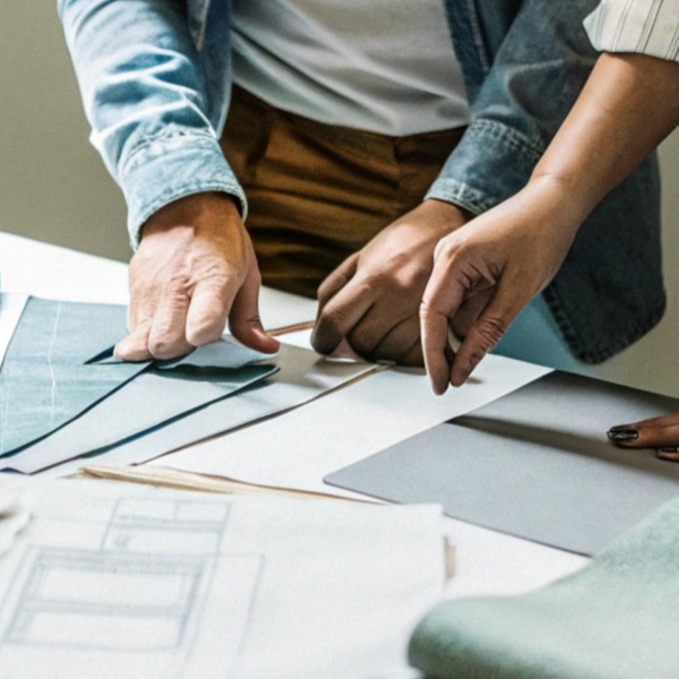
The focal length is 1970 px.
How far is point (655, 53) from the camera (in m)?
1.247
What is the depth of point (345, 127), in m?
1.612
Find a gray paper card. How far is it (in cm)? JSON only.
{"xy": [541, 464], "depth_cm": 106.3}
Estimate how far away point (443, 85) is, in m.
1.562
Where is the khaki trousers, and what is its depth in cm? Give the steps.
Location: (321, 186)
Opposite edges: (243, 190), (437, 177)
Apparent size = sqrt((437 - 243)**2 + (190 - 177)**2) = 194 px
Real size ~ 16.3 cm
Depth = focal length * real size / apparent size = 1970 * 16.3 / 194 = 165.5 cm
